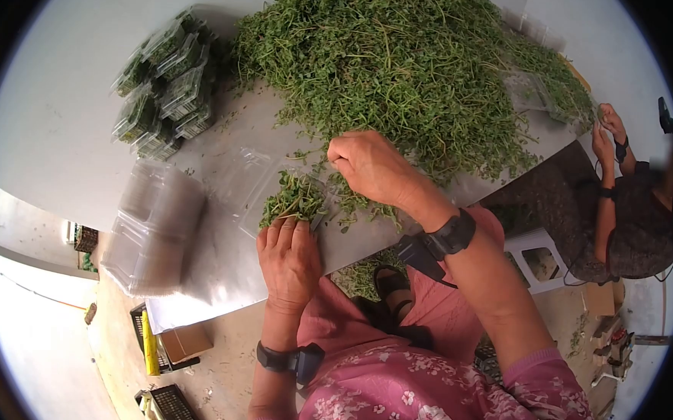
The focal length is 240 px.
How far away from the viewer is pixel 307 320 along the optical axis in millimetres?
459

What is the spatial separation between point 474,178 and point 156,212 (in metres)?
0.528

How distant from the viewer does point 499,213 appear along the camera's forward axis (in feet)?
3.484

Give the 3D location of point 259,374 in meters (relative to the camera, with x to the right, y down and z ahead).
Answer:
(-0.115, 0.246, 0.274)

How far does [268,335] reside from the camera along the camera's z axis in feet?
0.953

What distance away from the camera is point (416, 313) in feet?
1.184

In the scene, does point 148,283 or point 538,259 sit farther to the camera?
point 538,259

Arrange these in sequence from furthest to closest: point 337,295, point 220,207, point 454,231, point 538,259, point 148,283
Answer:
1. point 538,259
2. point 337,295
3. point 220,207
4. point 148,283
5. point 454,231

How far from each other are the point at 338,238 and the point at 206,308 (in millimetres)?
278

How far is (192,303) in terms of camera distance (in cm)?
36.3

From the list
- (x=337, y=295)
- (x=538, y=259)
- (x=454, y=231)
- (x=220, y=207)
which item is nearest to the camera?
(x=454, y=231)

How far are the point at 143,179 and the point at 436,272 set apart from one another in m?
0.533

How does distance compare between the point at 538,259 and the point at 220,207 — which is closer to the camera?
the point at 220,207

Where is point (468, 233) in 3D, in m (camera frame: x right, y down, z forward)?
(0.145, 0.025, 0.228)

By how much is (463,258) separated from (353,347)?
272mm

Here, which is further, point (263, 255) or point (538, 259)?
point (538, 259)

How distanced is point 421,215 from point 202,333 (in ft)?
4.735

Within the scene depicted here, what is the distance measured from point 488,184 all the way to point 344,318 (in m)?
0.398

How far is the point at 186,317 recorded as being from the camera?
35.9 cm

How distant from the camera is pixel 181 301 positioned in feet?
1.205

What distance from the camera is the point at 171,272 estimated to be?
344 millimetres

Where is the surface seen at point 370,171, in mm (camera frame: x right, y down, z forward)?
(36, -41, 250)

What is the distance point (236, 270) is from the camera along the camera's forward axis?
37.3 cm
